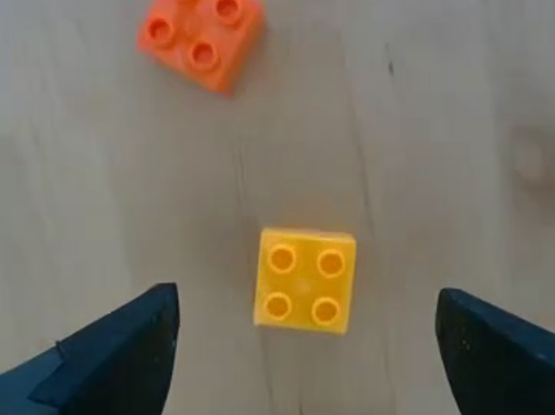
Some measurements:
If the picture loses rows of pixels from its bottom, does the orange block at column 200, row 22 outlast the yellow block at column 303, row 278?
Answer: yes
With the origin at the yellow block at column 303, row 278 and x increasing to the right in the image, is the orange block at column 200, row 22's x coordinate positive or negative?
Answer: negative
